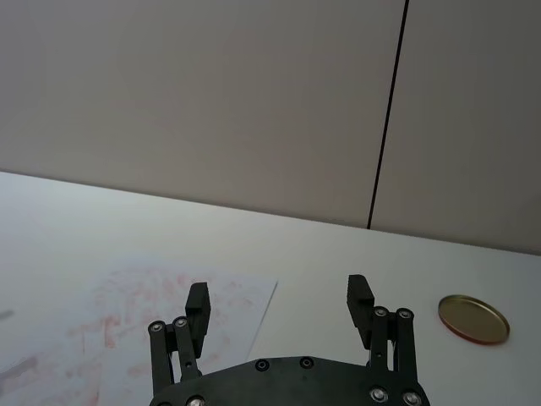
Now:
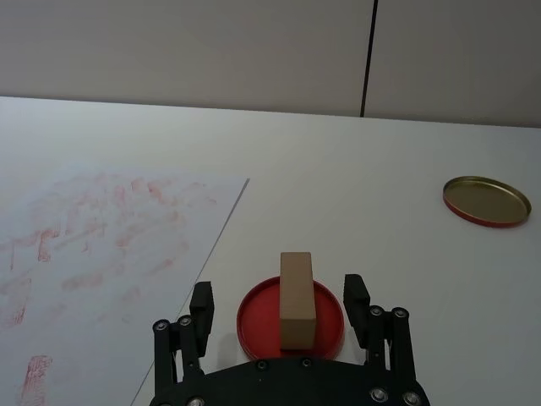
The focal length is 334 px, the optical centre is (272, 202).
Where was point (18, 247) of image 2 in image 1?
[86, 332]
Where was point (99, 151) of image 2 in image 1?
[148, 244]
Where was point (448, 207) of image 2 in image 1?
[442, 322]
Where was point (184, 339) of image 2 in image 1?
on the gripper
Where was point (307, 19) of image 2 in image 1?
[329, 152]
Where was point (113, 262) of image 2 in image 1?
hidden
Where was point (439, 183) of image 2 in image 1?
[435, 300]
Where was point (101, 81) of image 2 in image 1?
[148, 177]
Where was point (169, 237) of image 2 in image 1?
[214, 333]
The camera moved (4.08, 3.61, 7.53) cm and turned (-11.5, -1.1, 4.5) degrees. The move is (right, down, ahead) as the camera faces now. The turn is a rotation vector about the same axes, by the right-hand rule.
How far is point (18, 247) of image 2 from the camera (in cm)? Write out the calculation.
Match in image 1: (86, 332)
Lens distortion: small
With the camera's turn undone = (86, 332) rotated by (11.5, 1.1, -4.5) degrees = (112, 271)
Parallax in x = 112 - 18 = 94 px
Pixels from centre = 112 - 272 = -160 px
Depth = (focal length * move right - pixels from centre * move ahead) / parallax = (334 * 4.08 - (-160) * 7.53) / 94 = (1362.72 - (-1204.8)) / 94 = 2567.52 / 94 = 27.3 cm
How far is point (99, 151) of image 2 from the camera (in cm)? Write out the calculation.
Match in image 1: (148, 244)
Lens distortion: small
With the camera's turn undone = (148, 244) rotated by (11.5, 1.1, -4.5) degrees = (157, 186)
Parallax in x = 157 - 99 = 58 px
Pixels from centre = 157 - 272 = -115 px
Depth = (focal length * move right - pixels from centre * move ahead) / parallax = (334 * 4.08 - (-115) * 7.53) / 58 = (1362.72 - (-865.95)) / 58 = 2228.67 / 58 = 38.4 cm
